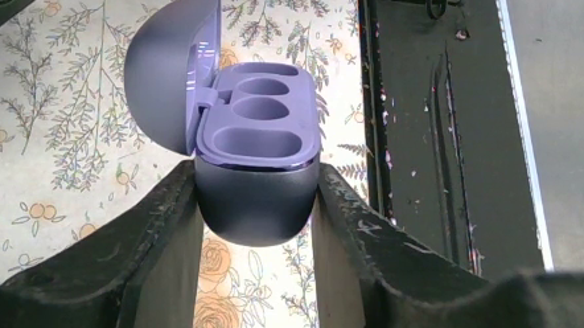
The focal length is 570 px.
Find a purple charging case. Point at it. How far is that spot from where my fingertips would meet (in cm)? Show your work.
Where the fingertips would meet: pixel (256, 175), depth: about 14.9 cm
Purple charging case: pixel (231, 117), depth: about 12.7 cm
Ahead = object depth - fingertip depth = 12.7 - 14.9 = -2.2 cm
Right of the fingertips: about -0.5 cm
Down from the fingertips: about -1.6 cm
Total distance = sqrt(ahead^2 + right^2 + down^2) = sqrt((-2.2)^2 + (-0.5)^2 + (-1.6)^2) = 2.8 cm
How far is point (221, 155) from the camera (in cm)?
11.5
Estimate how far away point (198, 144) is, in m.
0.12
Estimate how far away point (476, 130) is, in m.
0.46
